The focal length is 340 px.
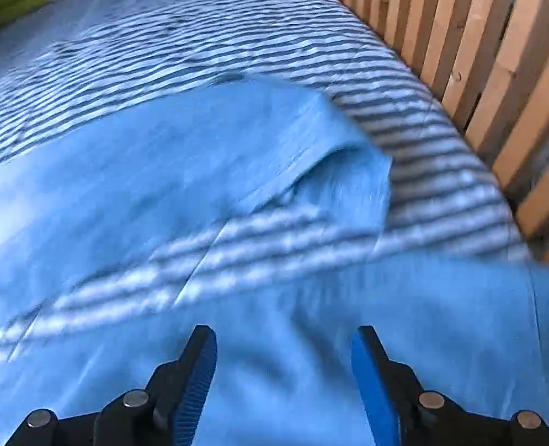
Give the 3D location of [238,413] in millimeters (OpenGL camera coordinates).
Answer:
(-22, -113, -181)

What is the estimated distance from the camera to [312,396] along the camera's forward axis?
0.183 meters

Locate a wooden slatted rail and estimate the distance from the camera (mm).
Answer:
(528,57), 202 mm

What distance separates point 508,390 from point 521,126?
220mm

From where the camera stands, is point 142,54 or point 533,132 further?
point 142,54

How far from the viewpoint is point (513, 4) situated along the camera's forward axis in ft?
0.641

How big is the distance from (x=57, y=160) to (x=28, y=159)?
0.062 m

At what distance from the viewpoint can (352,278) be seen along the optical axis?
8.72 inches

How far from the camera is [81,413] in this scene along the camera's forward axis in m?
0.177

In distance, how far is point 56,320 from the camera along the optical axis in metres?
0.222

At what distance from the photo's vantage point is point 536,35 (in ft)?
0.605

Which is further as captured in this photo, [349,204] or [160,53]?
[160,53]

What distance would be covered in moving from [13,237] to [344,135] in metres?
0.317

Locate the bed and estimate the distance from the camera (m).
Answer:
[198,28], 0.450 m

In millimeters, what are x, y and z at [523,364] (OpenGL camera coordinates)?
(169, -93, -172)

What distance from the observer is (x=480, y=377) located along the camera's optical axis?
0.173 metres

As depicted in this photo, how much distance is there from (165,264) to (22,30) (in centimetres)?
106.8

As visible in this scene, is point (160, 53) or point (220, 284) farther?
point (160, 53)

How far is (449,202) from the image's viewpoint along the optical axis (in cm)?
24.8
